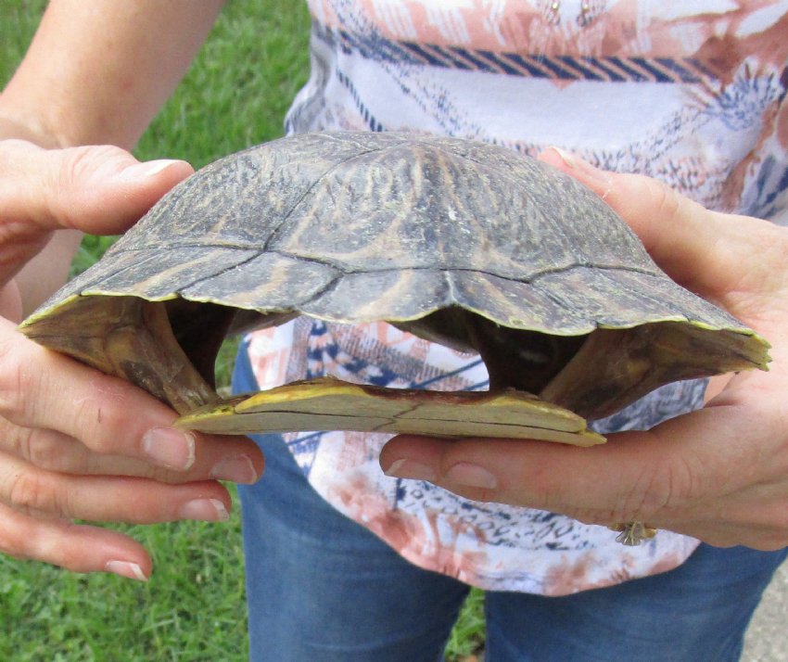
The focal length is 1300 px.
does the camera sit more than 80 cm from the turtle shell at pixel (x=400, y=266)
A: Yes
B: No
B
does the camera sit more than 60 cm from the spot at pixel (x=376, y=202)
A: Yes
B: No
B
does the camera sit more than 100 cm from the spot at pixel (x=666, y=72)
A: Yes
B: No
B
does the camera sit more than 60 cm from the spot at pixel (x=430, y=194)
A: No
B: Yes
A
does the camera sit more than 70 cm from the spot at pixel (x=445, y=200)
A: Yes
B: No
B
